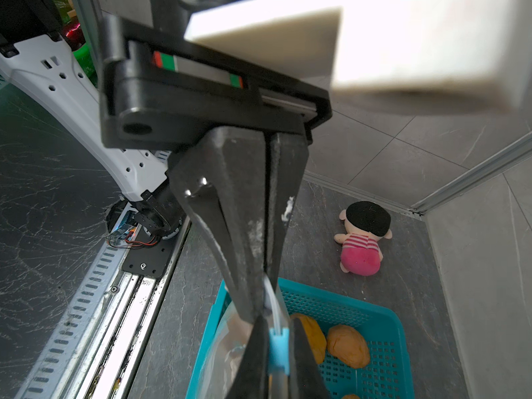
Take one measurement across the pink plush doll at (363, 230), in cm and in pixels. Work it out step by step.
Real size ≈ 17.3 cm
Endpoints: (353, 273), (371, 202)
Size in the image = √((371 − 353)² + (273 − 202)²) = 73 px
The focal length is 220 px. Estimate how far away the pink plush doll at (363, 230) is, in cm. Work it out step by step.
Distance = focal length × real size ÷ size in the image = 220 × 17.3 ÷ 73 = 52.1 cm
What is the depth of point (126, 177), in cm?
32.3
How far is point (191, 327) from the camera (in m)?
0.401
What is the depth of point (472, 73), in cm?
3.4
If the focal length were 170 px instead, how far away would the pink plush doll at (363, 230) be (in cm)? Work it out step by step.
Distance = focal length × real size ÷ size in the image = 170 × 17.3 ÷ 73 = 40.3 cm
